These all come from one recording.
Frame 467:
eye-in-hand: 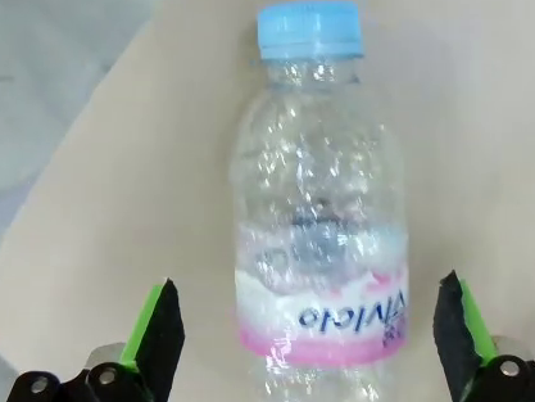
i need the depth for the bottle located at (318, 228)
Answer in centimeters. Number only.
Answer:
12.7
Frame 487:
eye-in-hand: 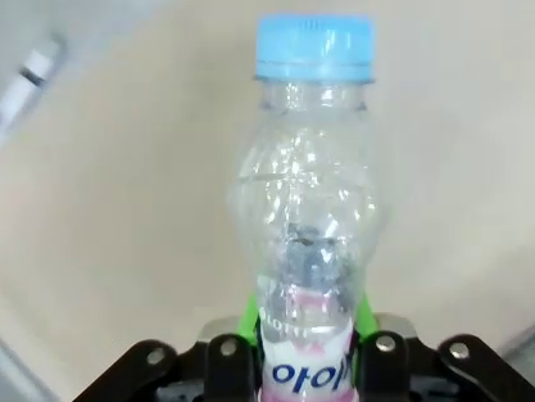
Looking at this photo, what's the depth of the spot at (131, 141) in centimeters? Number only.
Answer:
21.0
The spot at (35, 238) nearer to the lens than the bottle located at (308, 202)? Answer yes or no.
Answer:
no
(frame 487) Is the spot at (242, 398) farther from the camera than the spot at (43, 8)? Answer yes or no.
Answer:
no
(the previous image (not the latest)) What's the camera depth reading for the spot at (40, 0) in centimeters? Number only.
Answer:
101.3
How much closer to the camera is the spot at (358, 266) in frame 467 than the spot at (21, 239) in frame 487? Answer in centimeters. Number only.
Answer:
9.6
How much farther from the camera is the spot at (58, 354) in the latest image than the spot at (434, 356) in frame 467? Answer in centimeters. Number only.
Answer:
5.5
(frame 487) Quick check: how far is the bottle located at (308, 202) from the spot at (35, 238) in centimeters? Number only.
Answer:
17.7
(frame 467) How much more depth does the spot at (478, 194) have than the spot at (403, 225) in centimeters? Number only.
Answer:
2.7
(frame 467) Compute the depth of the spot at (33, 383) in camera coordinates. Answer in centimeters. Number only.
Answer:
9.4
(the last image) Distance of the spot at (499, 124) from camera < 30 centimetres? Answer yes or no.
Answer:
yes
